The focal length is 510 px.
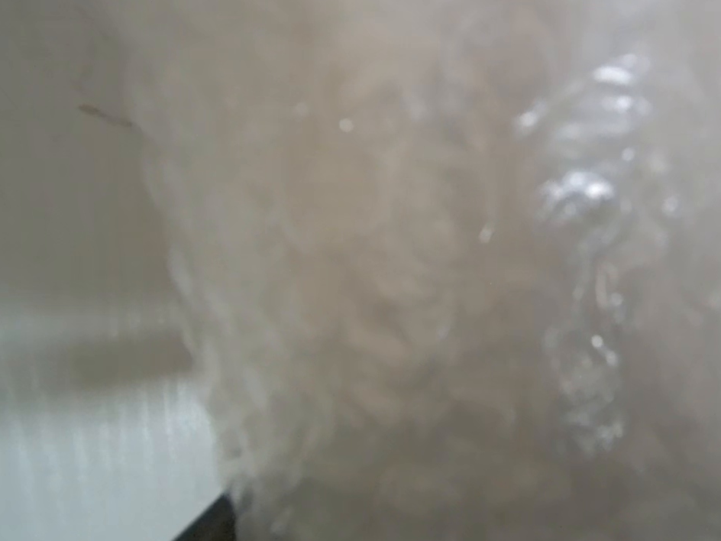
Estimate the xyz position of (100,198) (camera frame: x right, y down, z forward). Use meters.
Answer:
(-0.048, -0.014, 0.117)

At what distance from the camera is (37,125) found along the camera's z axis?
11.1 cm

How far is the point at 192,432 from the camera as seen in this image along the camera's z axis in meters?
0.14

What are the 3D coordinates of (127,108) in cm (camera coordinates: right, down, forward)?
(-4.2, -3.0, 11.1)

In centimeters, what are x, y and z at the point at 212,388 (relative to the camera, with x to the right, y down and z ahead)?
(-3.1, 2.4, 13.4)

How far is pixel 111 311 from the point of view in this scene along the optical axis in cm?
12.5

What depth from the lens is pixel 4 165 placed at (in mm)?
113

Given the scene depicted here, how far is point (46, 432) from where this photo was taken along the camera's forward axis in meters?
0.13

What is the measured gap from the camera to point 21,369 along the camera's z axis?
127mm

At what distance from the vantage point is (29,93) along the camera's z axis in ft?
0.36

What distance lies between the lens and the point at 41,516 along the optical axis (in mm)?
140

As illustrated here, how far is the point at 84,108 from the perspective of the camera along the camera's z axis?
110 mm
